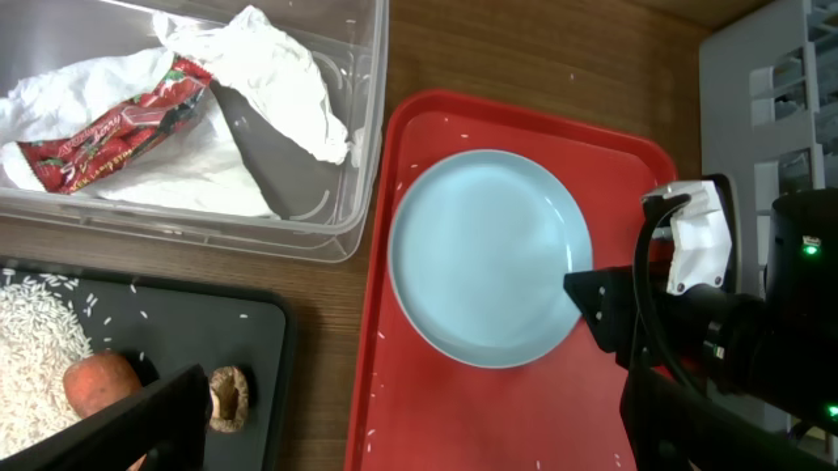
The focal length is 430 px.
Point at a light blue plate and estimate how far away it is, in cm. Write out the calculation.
Location: (490, 240)
Edge pixels: (463, 361), (515, 154)
Size in pixels = sqrt((515 - 463)^2 + (361 - 154)^2) = 213 px
Real size ≈ 18.3 cm
Distance = focal length * real size / size in pixels = 430 * 18.3 / 213 = 36.9 cm
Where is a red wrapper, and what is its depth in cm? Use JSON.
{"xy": [73, 161], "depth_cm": 27.6}
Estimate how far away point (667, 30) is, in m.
0.470
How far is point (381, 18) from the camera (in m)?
0.273
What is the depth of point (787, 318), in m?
0.215
